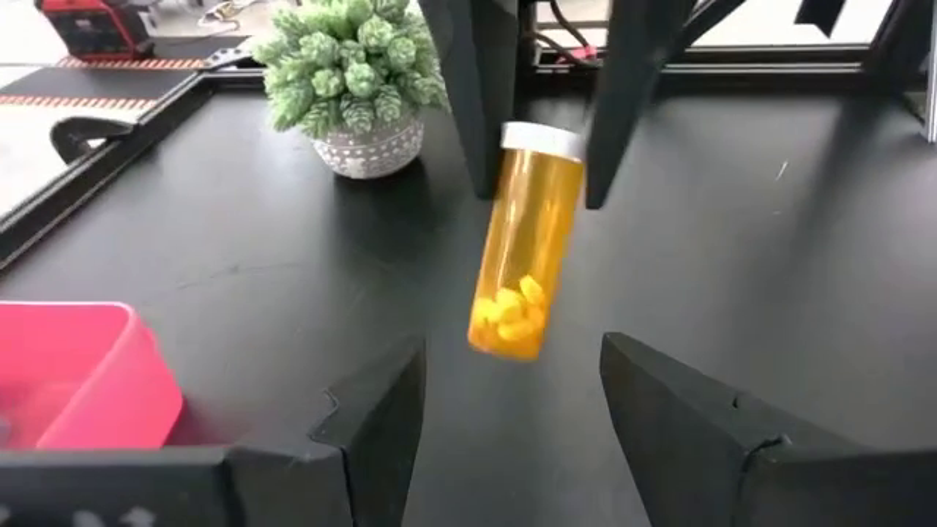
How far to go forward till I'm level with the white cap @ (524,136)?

0.9 centimeters in the pointing direction.

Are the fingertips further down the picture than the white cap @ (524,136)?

Yes.

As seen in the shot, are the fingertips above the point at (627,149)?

No.

